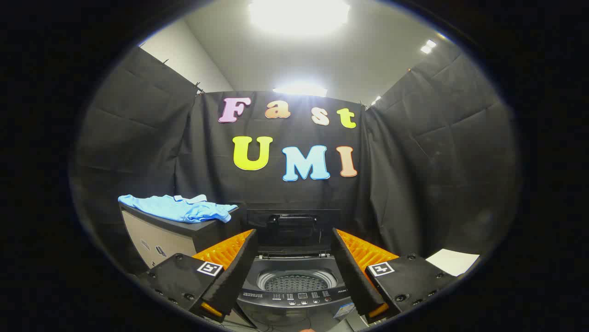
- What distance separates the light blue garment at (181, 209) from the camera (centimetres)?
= 32.2
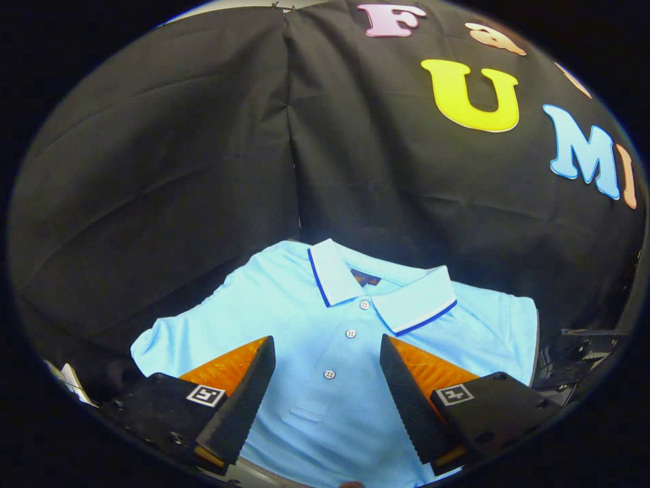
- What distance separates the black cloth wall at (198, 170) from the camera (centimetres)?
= 51.4
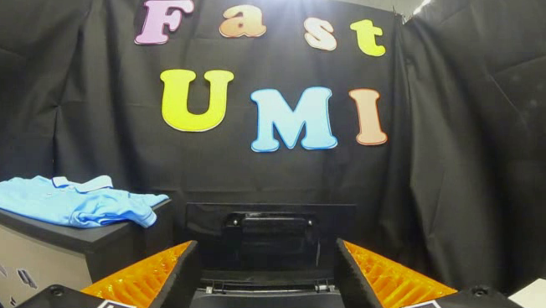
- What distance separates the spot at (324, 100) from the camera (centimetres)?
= 116.1
